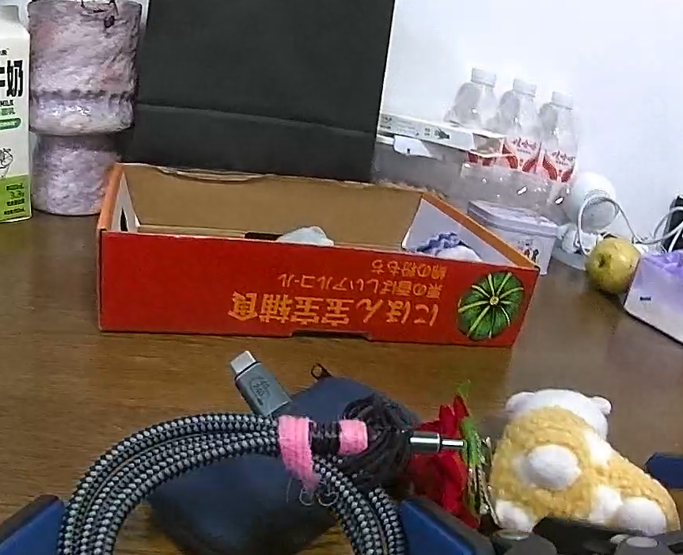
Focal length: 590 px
Question: So how far away from us is the surface at 206,98 in this picture in cm? Answer in JSON.
Answer: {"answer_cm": 59.2}

Question: How far into the scene is the surface at 58,124, counting from the camera in cm? Answer in JSON.
Answer: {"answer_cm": 55.0}

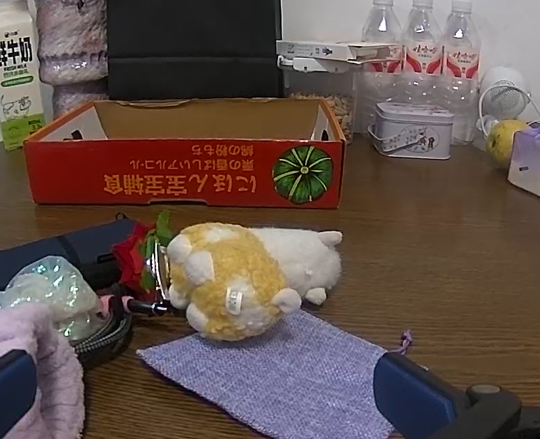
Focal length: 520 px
Question: So how far away from us is the surface at 463,347 in this picture in cm? Answer in JSON.
Answer: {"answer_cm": 31.7}

Question: How far into the scene is the surface at 190,212, counting from the camera in cm? Answer in JSON.
Answer: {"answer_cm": 51.2}

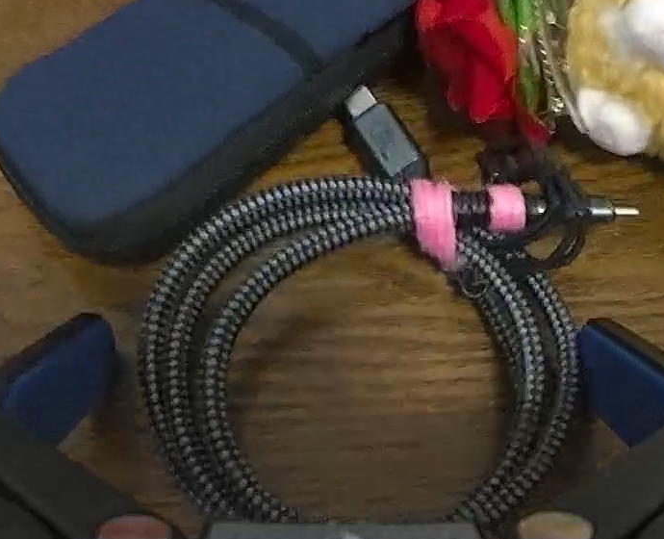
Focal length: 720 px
Question: So how far away from us is the surface at 495,353 in this picture in cm? Answer in JSON.
Answer: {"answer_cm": 16.0}

Question: How far into the scene is the surface at 590,111, counting from the camera in cm? Answer in JSON.
Answer: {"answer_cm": 17.4}

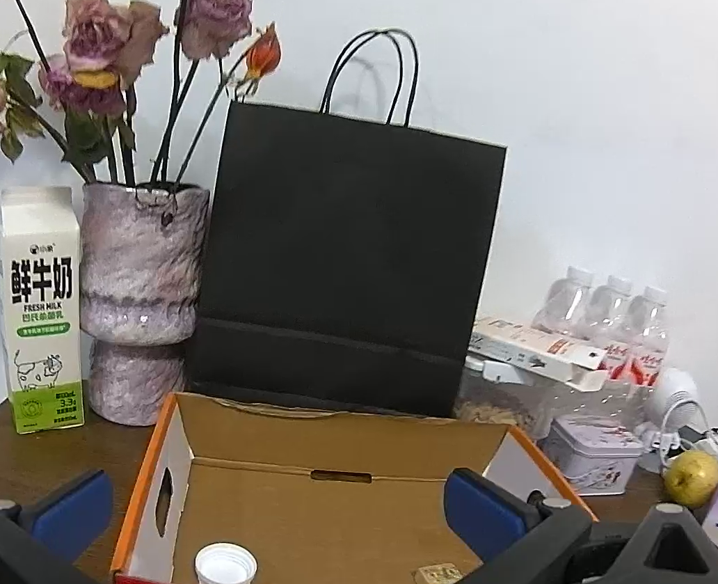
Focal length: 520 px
Question: So how far away from us is the surface at 248,416 in this picture in cm? Answer in JSON.
Answer: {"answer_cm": 44.2}

Question: How far into the scene is the surface at 93,60, counting from the camera in cm? Answer in JSON.
Answer: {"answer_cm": 31.6}

